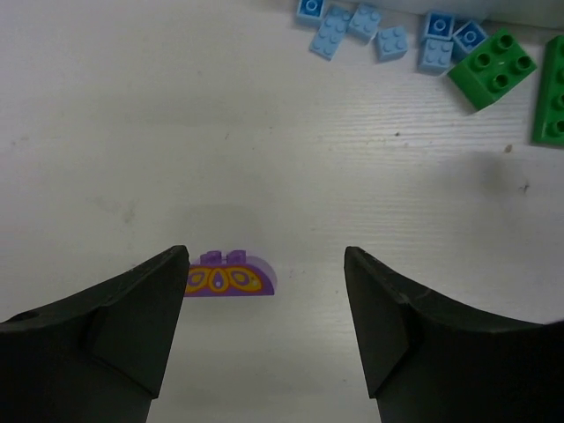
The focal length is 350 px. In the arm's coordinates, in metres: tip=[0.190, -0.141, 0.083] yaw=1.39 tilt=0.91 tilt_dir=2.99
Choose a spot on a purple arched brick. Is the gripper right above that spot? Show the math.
Purple arched brick: pixel (231, 275)
Spot straight below the gripper: (280, 243)
Gap right in the picture ≈ -0.027 m
Gap up in the picture ≈ -0.016 m
Picture right, in the arm's axes = (cos(yaw), sin(yaw)) = (cos(1.39), sin(1.39)) = (0.180, 0.984)
Picture up, in the arm's axes = (-sin(yaw), cos(yaw)) = (-0.984, 0.180)
Move = gap right × picture right + gap up × picture up = -0.027 × (0.180, 0.984) + (-0.016) × (-0.984, 0.180) = (0.011, -0.029) m
New position = tip + move = (0.190, -0.141) + (0.011, -0.029) = (0.201, -0.170) m
Length of the move = √(0.011² + (-0.029)²) = 0.031 m
Lined up (within 0.02 m)? 0.031 ≥ 0.02, so no
